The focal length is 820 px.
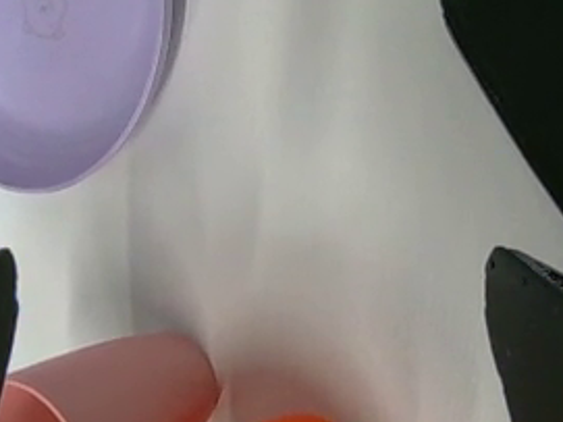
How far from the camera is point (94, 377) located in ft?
1.157

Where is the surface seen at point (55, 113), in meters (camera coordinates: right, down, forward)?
(-0.123, -0.053, 0.436)

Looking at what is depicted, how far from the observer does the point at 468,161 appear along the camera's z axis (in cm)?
32.8

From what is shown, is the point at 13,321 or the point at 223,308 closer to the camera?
the point at 13,321

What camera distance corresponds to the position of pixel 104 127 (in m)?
0.413

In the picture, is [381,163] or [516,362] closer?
[516,362]

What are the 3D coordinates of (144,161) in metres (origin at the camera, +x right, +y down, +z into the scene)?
(-0.071, -0.026, 0.416)

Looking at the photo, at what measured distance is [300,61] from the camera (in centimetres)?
35.9

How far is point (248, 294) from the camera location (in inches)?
15.62

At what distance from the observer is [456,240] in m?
0.337

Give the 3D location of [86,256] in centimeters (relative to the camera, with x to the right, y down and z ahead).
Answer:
(-10.9, 2.5, 45.0)

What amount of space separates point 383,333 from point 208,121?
0.128 meters

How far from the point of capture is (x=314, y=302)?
0.378m

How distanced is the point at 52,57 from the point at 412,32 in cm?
20.3

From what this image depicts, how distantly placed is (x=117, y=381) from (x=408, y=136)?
0.539ft

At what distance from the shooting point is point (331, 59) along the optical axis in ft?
1.151

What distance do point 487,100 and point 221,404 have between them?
0.673ft

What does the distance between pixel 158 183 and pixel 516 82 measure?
0.618 ft

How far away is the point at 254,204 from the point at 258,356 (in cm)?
7.5

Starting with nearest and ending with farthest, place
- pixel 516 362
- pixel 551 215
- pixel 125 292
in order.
1. pixel 516 362
2. pixel 551 215
3. pixel 125 292

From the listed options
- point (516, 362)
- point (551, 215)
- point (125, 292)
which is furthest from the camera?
point (125, 292)

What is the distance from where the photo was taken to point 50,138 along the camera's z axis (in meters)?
0.439
